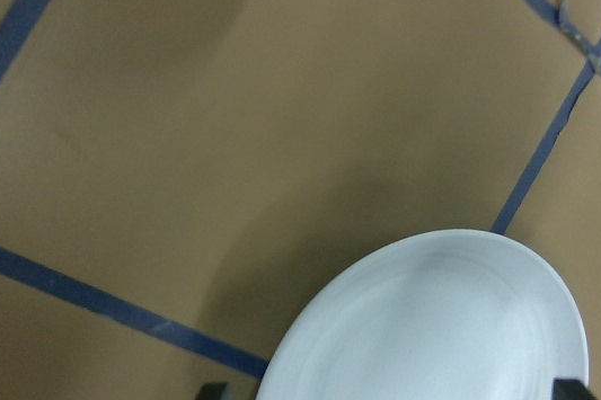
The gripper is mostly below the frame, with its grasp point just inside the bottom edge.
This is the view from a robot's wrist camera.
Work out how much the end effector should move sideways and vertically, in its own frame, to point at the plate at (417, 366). Right: 2.6 cm, down: 4.7 cm.
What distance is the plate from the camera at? 29.1 cm.
